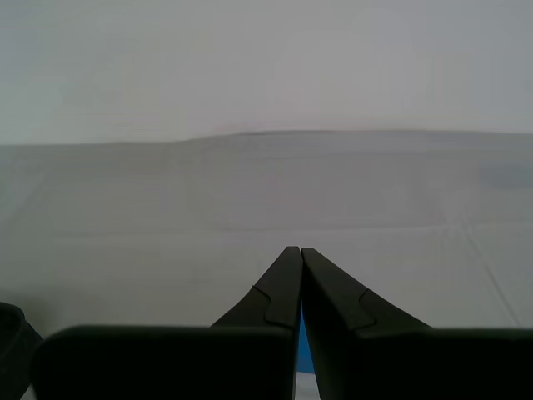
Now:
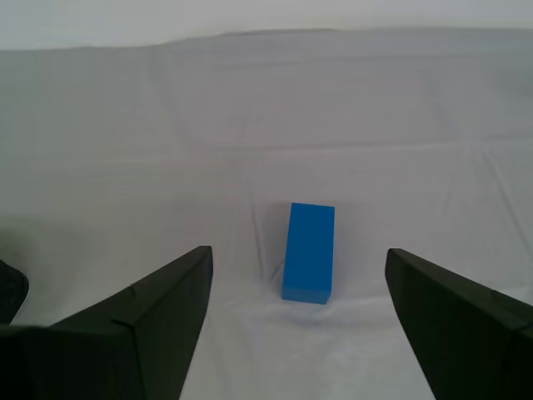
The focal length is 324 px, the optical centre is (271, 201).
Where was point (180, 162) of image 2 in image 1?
[194, 226]
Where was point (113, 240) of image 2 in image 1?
[130, 294]
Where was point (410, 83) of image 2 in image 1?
[396, 162]
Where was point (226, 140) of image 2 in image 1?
[236, 208]
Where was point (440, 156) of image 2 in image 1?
[426, 224]
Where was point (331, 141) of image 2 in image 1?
[328, 210]
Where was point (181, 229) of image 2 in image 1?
[193, 286]
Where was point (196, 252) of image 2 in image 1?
on the gripper
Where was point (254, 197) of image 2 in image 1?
[259, 258]
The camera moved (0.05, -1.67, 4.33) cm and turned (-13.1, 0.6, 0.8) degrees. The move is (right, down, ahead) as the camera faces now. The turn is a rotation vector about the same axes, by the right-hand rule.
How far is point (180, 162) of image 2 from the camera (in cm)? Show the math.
Same point in image 1: (194, 226)
Lens distortion: small
Without the rotation = (194, 226) rotated by (13.1, -0.6, -0.8) degrees = (190, 153)
Shift in x = 190 − 180 = 10 px
Pixels from centre = 190 − 271 = -81 px
Depth = (focal length × move right − pixels from centre × move ahead) ÷ shift = (324 × 0.05 − (-81) × 4.33) ÷ 10 = (16.2 − (-350.73)) ÷ 10 = 366.93 ÷ 10 = 36.7 cm
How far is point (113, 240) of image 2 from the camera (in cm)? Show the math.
Same point in image 1: (130, 294)
Lens distortion: small
Without the rotation = (130, 294) rotated by (13.1, -0.6, -0.8) degrees = (132, 220)
Shift in y = 220 − 240 = -20 px
Pixels from centre = 220 − 201 = 19 px
Depth = (focal length × move down − pixels from centre × move ahead) ÷ shift = (324 × (-1.67) − 19 × 4.33) ÷ (-20) = (-541.08 − 82.27) ÷ (-20) = -623.35 ÷ (-20) = 31.2 cm
